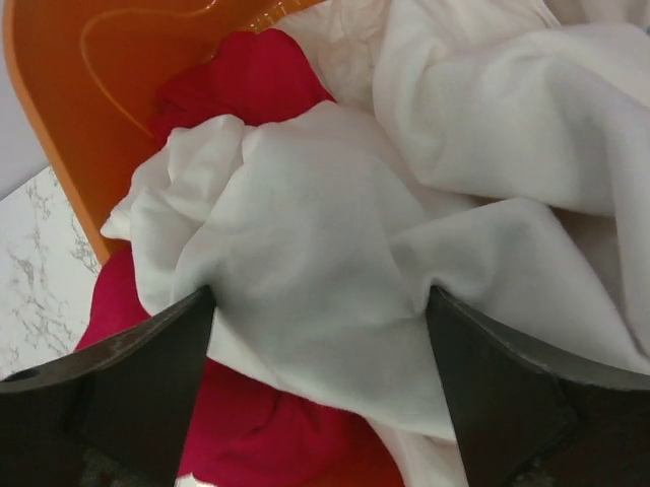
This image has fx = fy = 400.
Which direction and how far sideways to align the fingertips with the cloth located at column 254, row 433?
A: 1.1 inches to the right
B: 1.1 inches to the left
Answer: B
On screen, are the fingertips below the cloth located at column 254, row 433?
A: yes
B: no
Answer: B
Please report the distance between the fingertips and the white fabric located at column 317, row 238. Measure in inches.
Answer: 0.9 inches
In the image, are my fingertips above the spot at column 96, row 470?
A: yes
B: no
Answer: A
